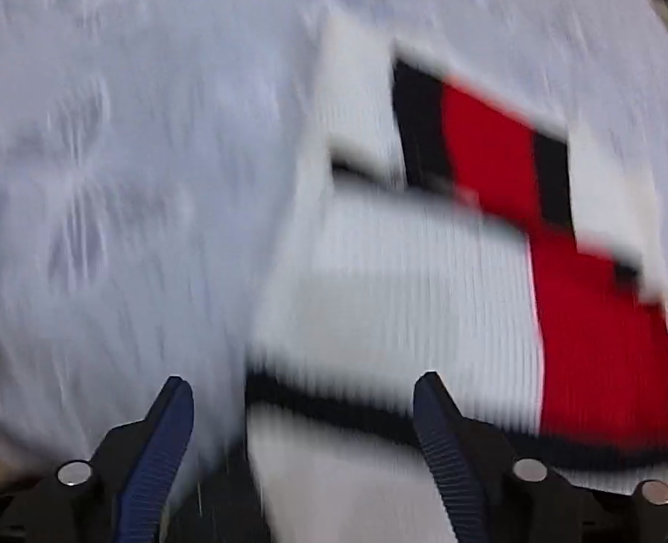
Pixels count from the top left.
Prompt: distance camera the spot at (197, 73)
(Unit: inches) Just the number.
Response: 13.5

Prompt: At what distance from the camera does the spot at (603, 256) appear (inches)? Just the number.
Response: 16.1

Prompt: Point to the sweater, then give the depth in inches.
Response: (422, 299), 12.8 inches

